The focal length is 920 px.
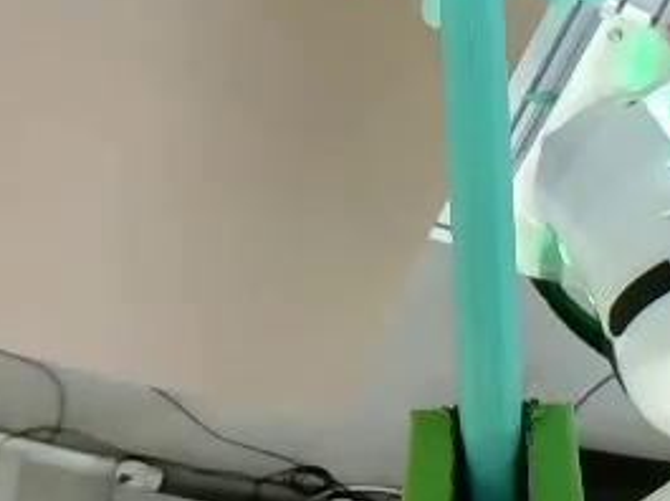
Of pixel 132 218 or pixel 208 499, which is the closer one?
pixel 132 218

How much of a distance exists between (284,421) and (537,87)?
143.3 centimetres

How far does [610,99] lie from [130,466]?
163.6cm

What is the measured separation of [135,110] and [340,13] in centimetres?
12.7

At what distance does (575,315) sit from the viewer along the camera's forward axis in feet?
2.350

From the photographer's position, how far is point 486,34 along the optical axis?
137mm

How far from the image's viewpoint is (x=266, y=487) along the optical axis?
2102mm

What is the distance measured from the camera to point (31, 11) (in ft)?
1.517

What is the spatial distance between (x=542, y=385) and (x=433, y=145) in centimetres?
146.9

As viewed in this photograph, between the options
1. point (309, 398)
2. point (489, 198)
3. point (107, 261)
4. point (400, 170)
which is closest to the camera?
point (489, 198)

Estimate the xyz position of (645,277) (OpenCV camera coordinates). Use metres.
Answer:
(0.189, 0.017, 0.539)

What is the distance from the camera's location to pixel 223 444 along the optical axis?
2022mm

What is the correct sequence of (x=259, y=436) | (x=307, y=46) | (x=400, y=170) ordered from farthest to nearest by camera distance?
(x=259, y=436) → (x=400, y=170) → (x=307, y=46)

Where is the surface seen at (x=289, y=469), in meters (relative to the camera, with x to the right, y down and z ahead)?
(-0.110, 0.504, 2.082)

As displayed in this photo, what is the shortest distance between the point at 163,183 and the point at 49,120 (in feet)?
0.253

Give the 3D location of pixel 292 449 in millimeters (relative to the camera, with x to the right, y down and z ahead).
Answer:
(-101, 445, 2035)

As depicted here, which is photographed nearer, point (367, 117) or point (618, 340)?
point (367, 117)

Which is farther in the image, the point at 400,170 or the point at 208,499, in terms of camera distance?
the point at 208,499

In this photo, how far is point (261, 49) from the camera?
18.98 inches

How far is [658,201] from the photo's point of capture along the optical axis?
0.576m

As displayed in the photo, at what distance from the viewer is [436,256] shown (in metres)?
1.682

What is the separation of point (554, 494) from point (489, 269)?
34 mm

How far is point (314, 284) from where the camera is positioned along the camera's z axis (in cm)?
58.9
